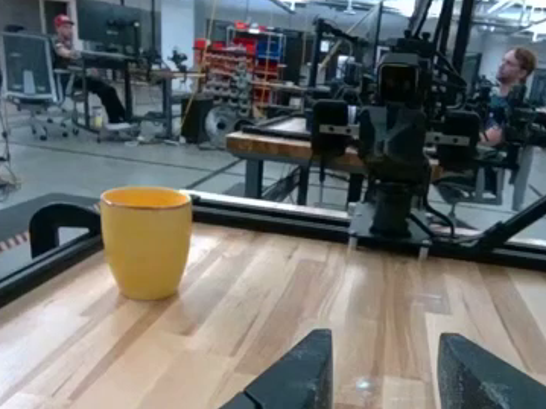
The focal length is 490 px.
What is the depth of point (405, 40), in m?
0.582
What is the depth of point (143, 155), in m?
4.787
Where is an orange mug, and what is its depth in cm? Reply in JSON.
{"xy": [146, 213], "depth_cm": 46.8}
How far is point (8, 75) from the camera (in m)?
4.455
